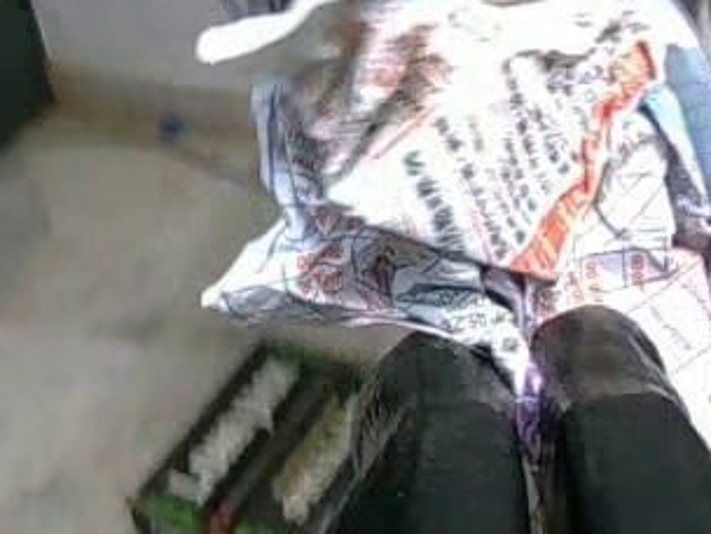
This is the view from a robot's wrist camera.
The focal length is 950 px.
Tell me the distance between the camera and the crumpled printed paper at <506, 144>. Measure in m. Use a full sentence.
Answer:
Looking through the camera, the crumpled printed paper at <506, 144> is about 0.103 m away.
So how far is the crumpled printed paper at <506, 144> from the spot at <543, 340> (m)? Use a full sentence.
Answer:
The crumpled printed paper at <506, 144> and the spot at <543, 340> are 0.023 m apart.
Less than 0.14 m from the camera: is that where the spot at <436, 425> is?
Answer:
yep
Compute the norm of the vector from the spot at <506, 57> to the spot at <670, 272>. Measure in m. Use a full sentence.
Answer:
The distance of the spot at <506, 57> from the spot at <670, 272> is about 0.033 m.
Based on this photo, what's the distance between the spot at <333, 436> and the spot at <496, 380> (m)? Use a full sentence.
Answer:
The distance from the spot at <333, 436> to the spot at <496, 380> is 0.744 m.
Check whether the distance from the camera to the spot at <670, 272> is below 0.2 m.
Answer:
yep
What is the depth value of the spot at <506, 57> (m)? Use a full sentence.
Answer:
The camera sees the spot at <506, 57> at a depth of 0.106 m.
